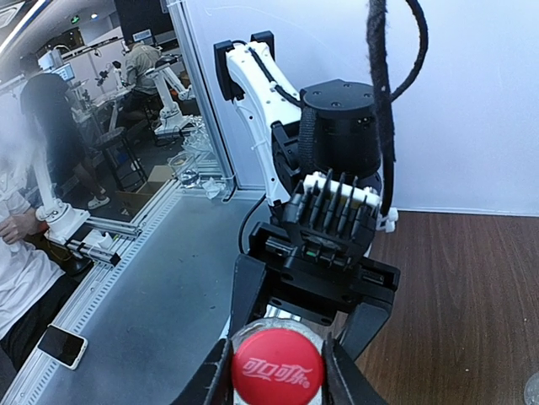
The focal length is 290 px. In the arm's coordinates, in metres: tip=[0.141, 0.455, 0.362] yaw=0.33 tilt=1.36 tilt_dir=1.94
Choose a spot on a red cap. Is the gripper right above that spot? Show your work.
Red cap: at (278, 366)
Where the gripper would land: (278, 354)
Offset right in the image ≈ 0.002 m
Offset up in the image ≈ -0.010 m
Image right, in the arm's axes = (cos(yaw), sin(yaw)) = (cos(0.33), sin(0.33)) = (0.946, 0.324)
Image up, in the arm's axes = (-sin(yaw), cos(yaw)) = (-0.324, 0.946)
Move = offset right × image right + offset up × image up = 0.002 × (0.946, 0.324) + (-0.010) × (-0.324, 0.946) = (0.005, -0.009) m
New position = tip + move = (0.141, 0.455) + (0.005, -0.009) = (0.146, 0.446) m
Distance to move = √(0.005² + (-0.009)²) = 0.010 m
Lined up (within 0.02 m)? 0.010 < 0.02, so yes
